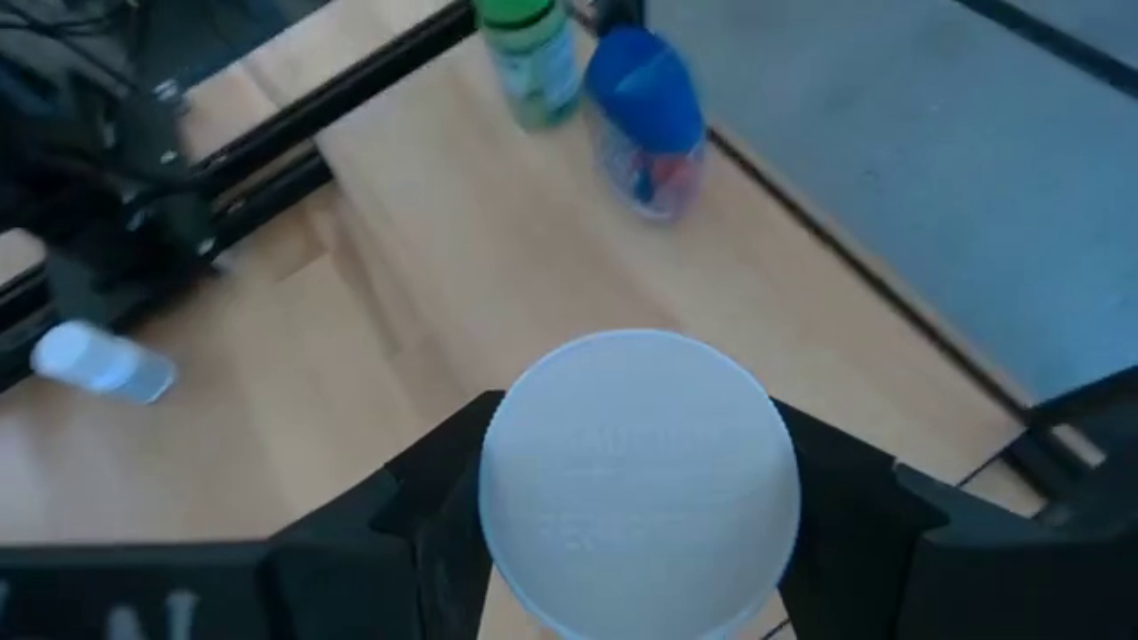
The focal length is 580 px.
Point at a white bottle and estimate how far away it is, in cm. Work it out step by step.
Pixel: (89, 358)
Edge pixels: (95, 391), (113, 335)
Apparent size = sqrt((113 - 95)**2 + (391 - 335)**2) = 59 px
Actual size ~ 3.6 cm
Depth = focal length * actual size / apparent size = 580 * 3.6 / 59 = 35.4 cm
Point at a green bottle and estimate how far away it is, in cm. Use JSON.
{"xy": [527, 32], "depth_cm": 29.5}
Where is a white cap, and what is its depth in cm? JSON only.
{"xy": [637, 480], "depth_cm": 7.8}
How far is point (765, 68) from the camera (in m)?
1.428
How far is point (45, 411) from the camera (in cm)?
40.3
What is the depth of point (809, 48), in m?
1.437
